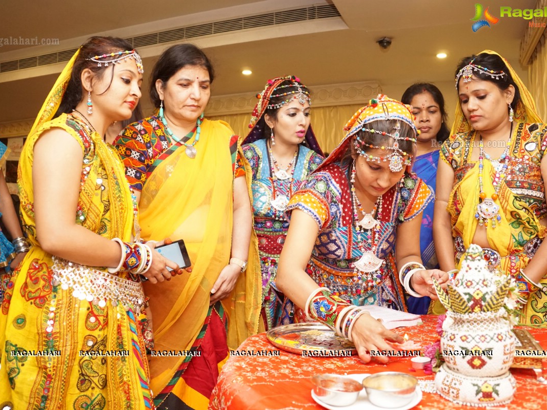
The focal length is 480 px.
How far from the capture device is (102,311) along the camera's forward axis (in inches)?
64.0

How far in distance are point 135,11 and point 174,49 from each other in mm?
3848

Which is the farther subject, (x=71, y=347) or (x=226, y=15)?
(x=226, y=15)

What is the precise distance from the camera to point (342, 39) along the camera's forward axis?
5.53 metres

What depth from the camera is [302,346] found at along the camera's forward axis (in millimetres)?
1355

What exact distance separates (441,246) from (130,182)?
152 centimetres

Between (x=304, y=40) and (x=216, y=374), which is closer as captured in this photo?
(x=216, y=374)

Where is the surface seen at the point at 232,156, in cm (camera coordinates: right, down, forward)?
(-21, -25, 243)

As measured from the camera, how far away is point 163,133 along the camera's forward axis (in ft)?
7.64

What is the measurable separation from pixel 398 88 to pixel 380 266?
607cm

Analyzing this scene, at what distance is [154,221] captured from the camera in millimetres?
2191

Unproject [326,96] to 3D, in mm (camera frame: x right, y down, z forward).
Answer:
(840, -1723, 7656)

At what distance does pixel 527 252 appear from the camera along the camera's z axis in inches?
85.7

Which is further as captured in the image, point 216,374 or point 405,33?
point 405,33

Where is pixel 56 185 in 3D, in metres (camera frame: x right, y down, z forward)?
(-0.67, -0.06, 1.51)

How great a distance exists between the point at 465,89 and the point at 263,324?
159 centimetres

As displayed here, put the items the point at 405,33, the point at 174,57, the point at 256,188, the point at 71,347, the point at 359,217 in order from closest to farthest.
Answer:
the point at 71,347, the point at 359,217, the point at 174,57, the point at 256,188, the point at 405,33

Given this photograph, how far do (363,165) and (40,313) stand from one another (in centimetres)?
122

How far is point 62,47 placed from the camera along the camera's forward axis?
263 inches

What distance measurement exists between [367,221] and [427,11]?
344 centimetres

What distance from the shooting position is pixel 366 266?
192cm

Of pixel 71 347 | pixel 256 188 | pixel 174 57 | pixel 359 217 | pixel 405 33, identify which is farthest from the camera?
pixel 405 33

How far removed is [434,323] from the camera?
1.60 meters
